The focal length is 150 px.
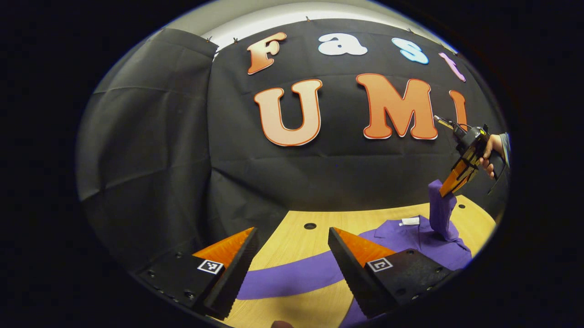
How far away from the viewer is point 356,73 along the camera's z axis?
460 mm

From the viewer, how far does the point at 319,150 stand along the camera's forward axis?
2.086 ft

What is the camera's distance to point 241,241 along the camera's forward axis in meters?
0.114

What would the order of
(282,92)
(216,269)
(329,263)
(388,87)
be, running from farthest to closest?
(282,92) → (388,87) → (329,263) → (216,269)

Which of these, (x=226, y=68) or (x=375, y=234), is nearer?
(x=375, y=234)

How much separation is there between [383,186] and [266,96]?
2.475 ft

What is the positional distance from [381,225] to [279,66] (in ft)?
3.202

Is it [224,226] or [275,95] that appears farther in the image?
[224,226]

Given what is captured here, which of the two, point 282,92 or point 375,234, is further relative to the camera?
point 282,92

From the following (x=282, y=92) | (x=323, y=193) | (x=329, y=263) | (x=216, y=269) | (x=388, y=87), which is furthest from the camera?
(x=323, y=193)

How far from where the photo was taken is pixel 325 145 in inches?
24.41

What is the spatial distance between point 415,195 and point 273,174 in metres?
0.787

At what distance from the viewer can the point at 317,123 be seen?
0.595m

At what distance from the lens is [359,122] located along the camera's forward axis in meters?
0.535

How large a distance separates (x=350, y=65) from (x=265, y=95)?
0.442m

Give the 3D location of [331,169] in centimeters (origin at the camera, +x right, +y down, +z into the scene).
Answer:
(18.1, 0.9, 65.0)

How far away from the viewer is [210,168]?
0.780 meters

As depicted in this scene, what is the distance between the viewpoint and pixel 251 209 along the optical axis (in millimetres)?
829

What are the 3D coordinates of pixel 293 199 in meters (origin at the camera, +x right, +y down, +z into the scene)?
(0.009, 0.193, 0.770)

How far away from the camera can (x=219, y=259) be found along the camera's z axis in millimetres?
78

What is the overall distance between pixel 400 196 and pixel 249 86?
103.0 centimetres

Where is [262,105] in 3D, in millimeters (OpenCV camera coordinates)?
(-148, -349, 653)

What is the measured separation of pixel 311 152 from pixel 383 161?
1.089 ft
